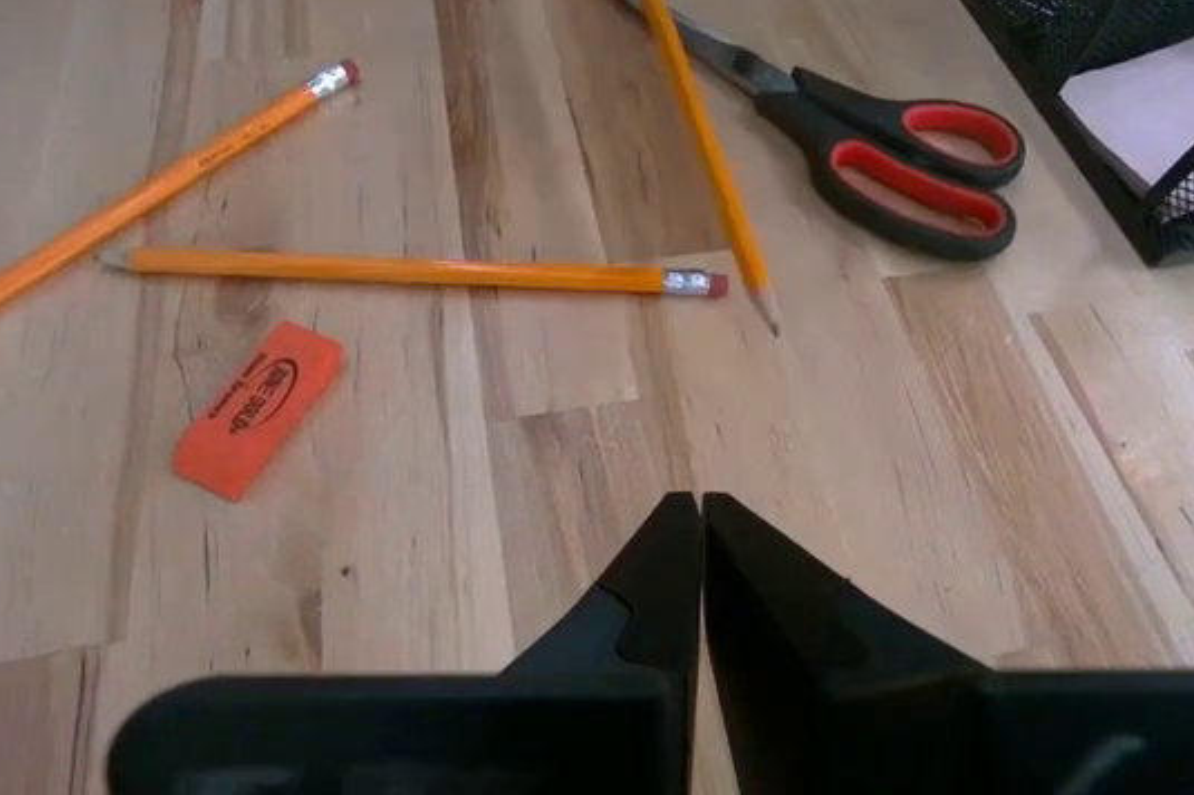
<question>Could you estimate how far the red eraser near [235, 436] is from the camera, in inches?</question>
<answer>7.4</answer>
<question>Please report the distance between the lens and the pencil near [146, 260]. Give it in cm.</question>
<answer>21.1</answer>
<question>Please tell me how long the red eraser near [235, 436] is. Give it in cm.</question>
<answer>4.9</answer>
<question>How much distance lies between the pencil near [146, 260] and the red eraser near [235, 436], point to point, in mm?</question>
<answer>69</answer>
